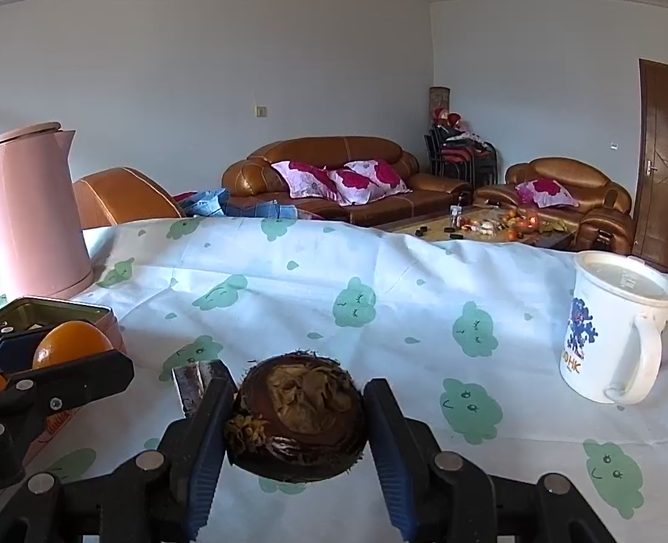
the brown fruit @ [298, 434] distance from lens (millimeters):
96
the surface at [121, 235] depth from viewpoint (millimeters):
489
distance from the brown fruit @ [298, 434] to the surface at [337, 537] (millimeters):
100
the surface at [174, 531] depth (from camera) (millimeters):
58
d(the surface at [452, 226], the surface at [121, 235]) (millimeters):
1716
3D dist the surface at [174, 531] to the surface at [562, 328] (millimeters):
359
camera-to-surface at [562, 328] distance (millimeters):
313
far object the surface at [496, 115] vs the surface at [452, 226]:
surface at [496, 115]
